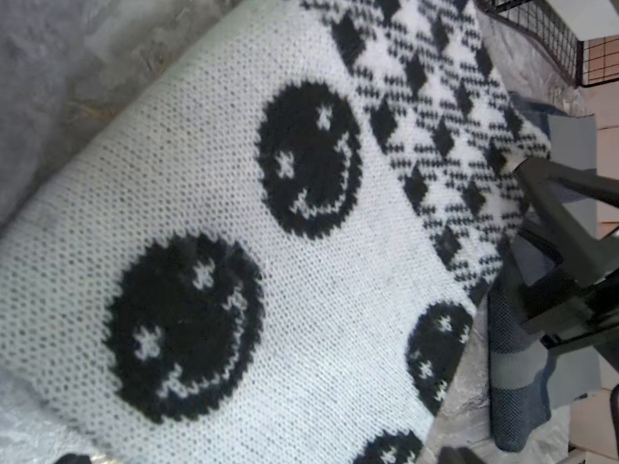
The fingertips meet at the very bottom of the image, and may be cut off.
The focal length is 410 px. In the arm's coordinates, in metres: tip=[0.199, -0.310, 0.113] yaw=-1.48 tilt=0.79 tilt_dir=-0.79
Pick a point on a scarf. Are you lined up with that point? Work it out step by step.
Scarf: pixel (228, 236)
Spot straight below the gripper: (169, 390)
Error right in the image ≈ 0.025 m
Error up in the image ≈ 0.047 m
Image right, in the arm's axes = (cos(yaw), sin(yaw)) = (cos(-1.48), sin(-1.48)) = (0.091, -0.996)
Image up, in the arm's axes = (-sin(yaw), cos(yaw)) = (0.996, 0.091)
Move = error right * image right + error up * image up = 0.025 * (0.091, -0.996) + 0.047 * (0.996, 0.091) = (0.049, -0.021) m
New position = tip + move = (0.199, -0.310) + (0.049, -0.021) = (0.248, -0.331) m
Length of the move = sqrt(0.049^2 + (-0.021)^2) = 0.053 m
Lined up (within 0.02 m)? 0.053 >= 0.02, so no
